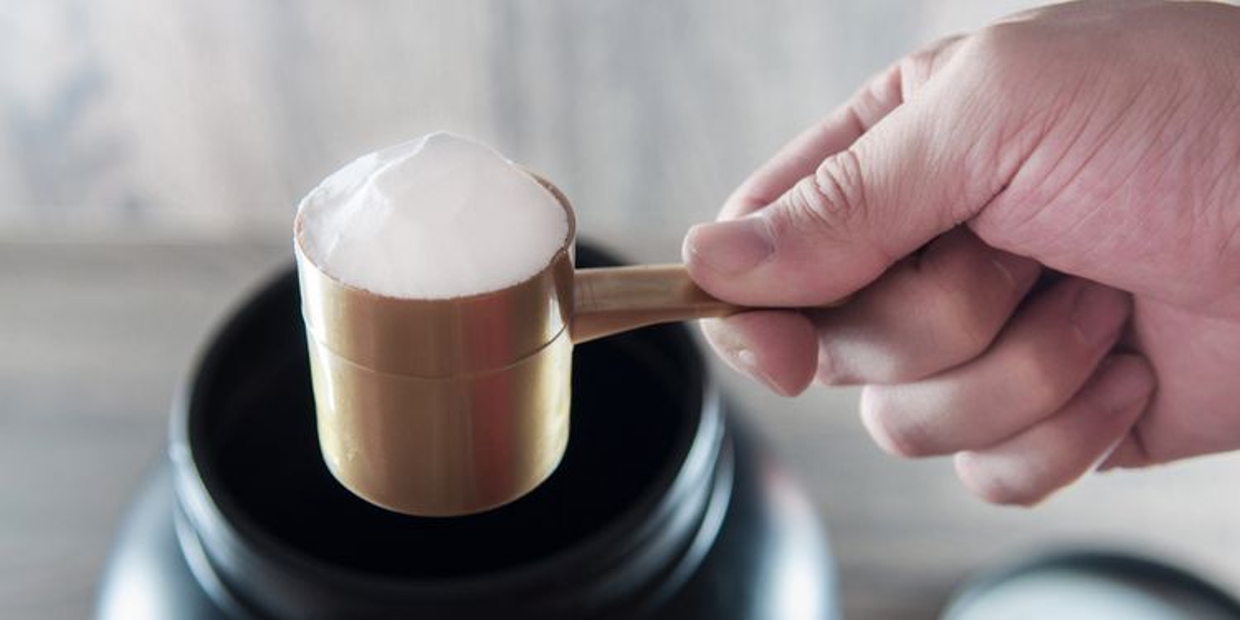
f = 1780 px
**What's the depth to the gold measuring scoop near (467, 374)?**
33.0 centimetres

**gripper aperture needed for the scoop handle near (639, 298)?**
1.2 centimetres

**Tell me the distance from the viewpoint to the scoop handle near (639, 298).**
34.7 centimetres

